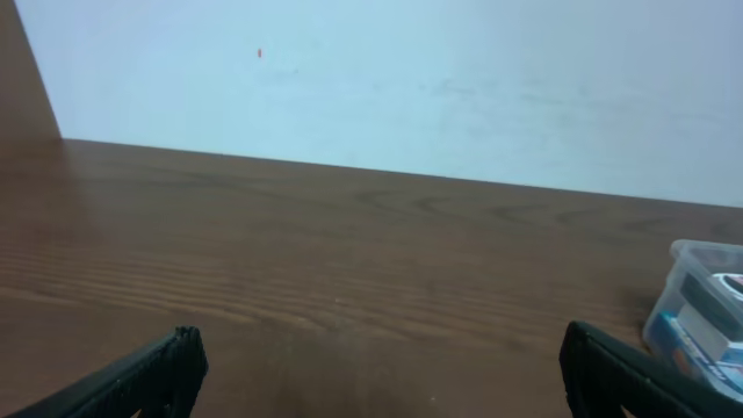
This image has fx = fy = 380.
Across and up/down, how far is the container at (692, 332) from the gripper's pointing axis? Right: 0.254 meters; down: 0.147 meters
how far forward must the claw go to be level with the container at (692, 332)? Roughly 0.154 meters
